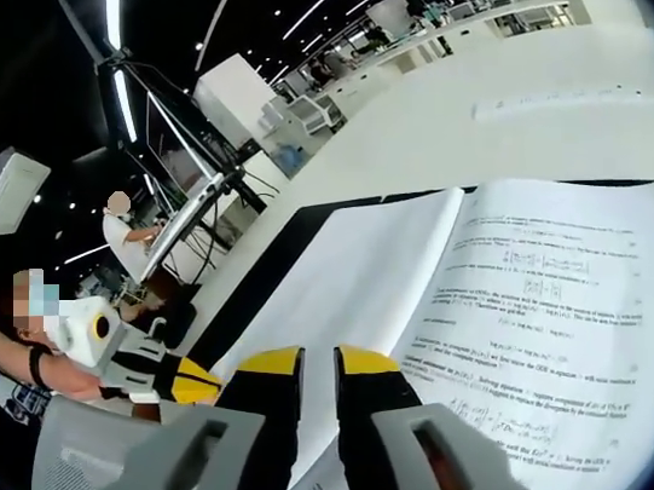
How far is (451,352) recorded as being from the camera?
0.110 m

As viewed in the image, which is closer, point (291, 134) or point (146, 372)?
point (146, 372)

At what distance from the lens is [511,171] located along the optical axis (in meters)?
0.173

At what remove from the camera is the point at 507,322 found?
0.100 m

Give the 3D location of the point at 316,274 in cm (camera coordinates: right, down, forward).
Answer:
(-1.1, 2.9, 25.7)

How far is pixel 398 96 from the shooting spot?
58.8cm

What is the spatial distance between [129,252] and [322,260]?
2252mm

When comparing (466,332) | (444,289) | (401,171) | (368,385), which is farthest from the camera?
(401,171)

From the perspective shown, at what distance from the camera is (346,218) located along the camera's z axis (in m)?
0.299

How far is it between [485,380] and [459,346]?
0.95 inches

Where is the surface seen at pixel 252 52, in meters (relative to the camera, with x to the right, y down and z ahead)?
(-1.463, -3.887, 3.921)

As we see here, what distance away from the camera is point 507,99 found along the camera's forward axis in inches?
9.60

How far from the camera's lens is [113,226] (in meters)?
1.631

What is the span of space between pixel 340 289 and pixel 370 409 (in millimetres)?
142

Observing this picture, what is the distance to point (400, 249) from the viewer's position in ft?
0.637

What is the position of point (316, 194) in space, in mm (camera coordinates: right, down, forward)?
(-18, -86, 428)

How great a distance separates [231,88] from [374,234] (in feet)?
15.063

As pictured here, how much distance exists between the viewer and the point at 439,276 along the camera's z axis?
0.150 metres

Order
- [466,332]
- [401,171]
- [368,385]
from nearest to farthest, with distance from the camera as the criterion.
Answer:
[368,385] → [466,332] → [401,171]

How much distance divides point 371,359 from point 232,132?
4665mm

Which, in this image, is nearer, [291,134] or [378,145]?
[378,145]

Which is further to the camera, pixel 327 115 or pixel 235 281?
pixel 327 115

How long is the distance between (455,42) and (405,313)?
226.9 centimetres
